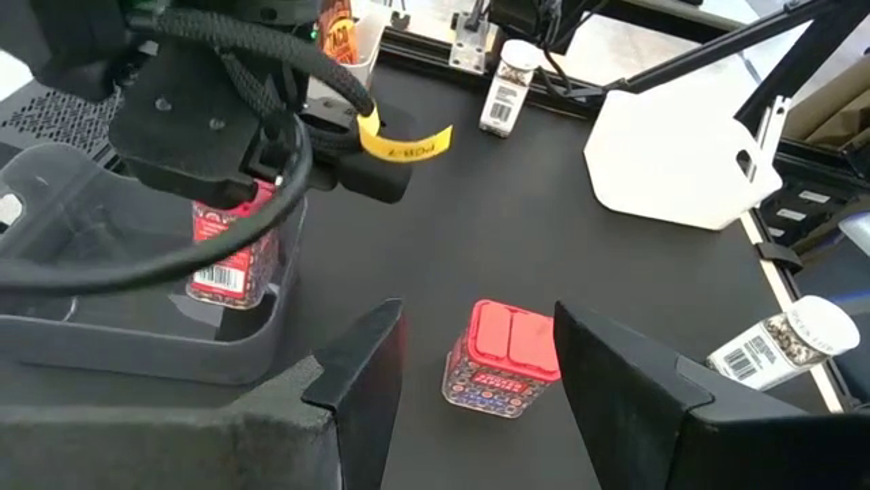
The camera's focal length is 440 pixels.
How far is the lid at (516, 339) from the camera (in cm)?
30.7
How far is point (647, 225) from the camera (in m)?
0.527
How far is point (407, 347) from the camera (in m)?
0.362
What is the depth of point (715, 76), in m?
0.631
